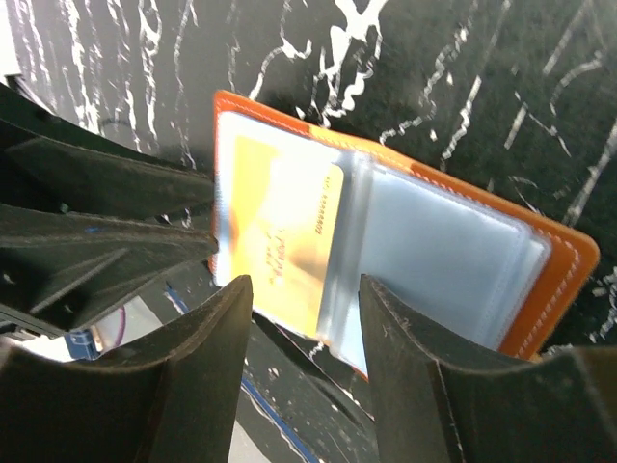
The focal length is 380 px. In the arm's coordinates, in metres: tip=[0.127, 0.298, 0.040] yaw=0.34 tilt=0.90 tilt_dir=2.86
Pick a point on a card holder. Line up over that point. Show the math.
Card holder: pixel (538, 260)
Spot straight below the gripper: (327, 274)
Offset right in the picture ≈ 0.072 m
Offset up in the picture ≈ 0.030 m
Picture right, in the arm's axes = (cos(yaw), sin(yaw)) = (cos(0.34), sin(0.34)) = (0.943, 0.333)
Picture up, in the arm's axes = (-sin(yaw), cos(yaw)) = (-0.333, 0.943)
Move = offset right · picture right + offset up · picture up = 0.072 · (0.943, 0.333) + 0.030 · (-0.333, 0.943) = (0.058, 0.052) m
New position = tip + move = (0.127, 0.298) + (0.058, 0.052) = (0.185, 0.350) m
Distance to move = √(0.058² + 0.052²) = 0.078 m
Already lined up (within 0.02 m)? 0.078 ≥ 0.02, so no
